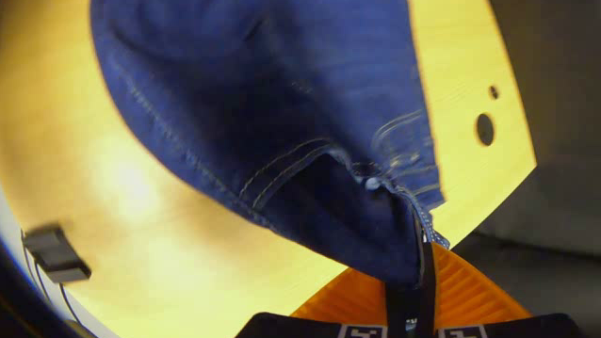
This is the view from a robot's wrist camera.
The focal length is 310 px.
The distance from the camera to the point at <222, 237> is twenty-six centimetres.
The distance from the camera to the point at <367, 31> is twenty-eight centimetres.
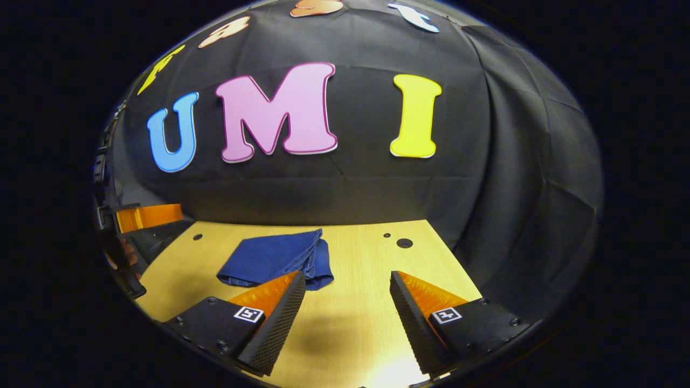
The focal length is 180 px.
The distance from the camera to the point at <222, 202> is fifty-five centimetres.
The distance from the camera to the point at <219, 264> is forty-two centimetres.
